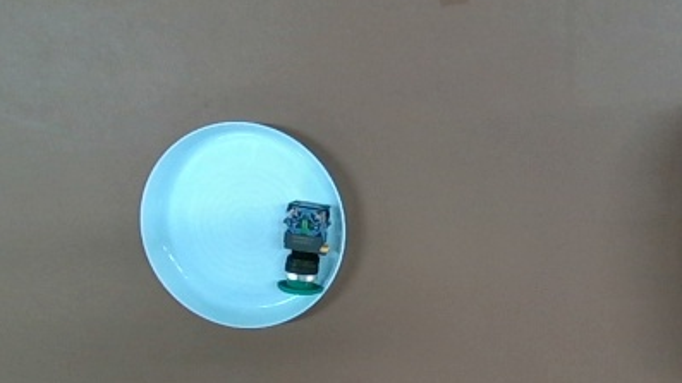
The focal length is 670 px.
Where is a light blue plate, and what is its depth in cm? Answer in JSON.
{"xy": [222, 186], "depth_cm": 59.8}
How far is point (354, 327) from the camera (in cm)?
61.4
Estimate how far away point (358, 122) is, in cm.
58.2
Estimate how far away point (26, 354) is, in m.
0.646
